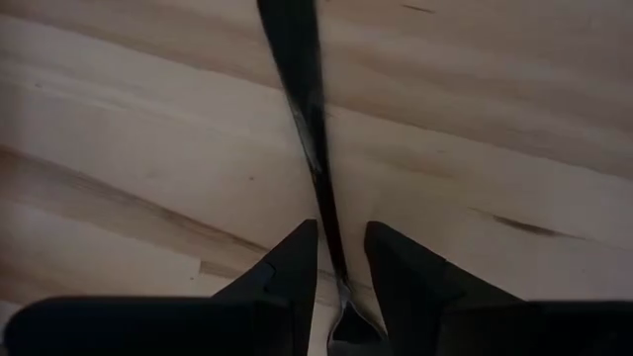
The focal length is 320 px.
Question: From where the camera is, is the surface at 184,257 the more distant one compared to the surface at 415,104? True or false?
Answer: True.

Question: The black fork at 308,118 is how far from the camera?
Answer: About 101 mm.

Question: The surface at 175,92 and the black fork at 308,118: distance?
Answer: About 45 mm.

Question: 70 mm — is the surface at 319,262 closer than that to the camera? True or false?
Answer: False.

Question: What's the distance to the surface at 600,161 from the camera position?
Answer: About 93 mm.

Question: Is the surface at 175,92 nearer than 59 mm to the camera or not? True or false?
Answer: False.

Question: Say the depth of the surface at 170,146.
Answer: About 109 mm.

